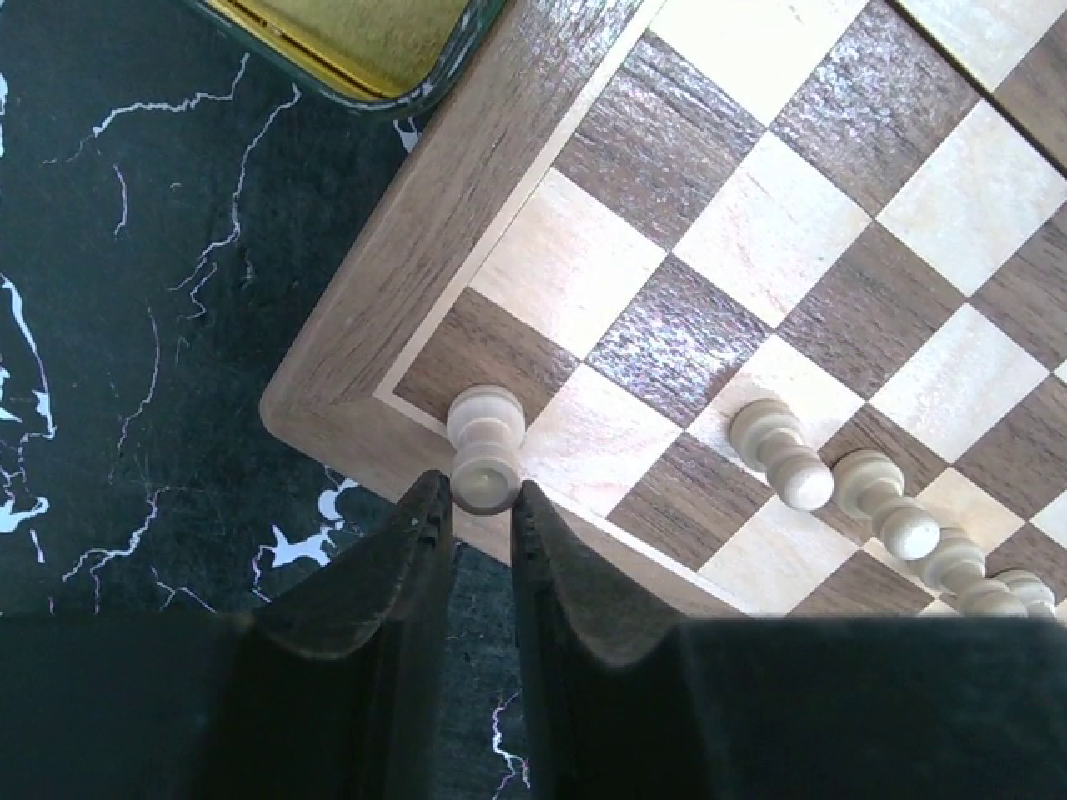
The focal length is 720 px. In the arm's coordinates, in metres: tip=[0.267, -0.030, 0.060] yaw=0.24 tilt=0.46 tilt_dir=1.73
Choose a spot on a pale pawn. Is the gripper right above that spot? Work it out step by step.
Pale pawn: at (766, 434)
Going straight down, the gripper lands at: (479, 492)
Gap right in the picture ~ 0.064 m
Gap up in the picture ~ 0.007 m
Picture right, in the arm's axes = (cos(yaw), sin(yaw)) = (cos(0.24), sin(0.24)) = (0.971, 0.238)
Picture up, in the arm's axes = (-sin(yaw), cos(yaw)) = (-0.238, 0.971)
Move = gap right * picture right + gap up * picture up = 0.064 * (0.971, 0.238) + 0.007 * (-0.238, 0.971) = (0.060, 0.022) m
Goal = tip + move = (0.267, -0.030) + (0.060, 0.022) = (0.327, -0.008) m
Distance to move = sqrt(0.060**2 + 0.022**2) = 0.064 m
Lined up (within 0.02 m)? 0.064 >= 0.02, so no
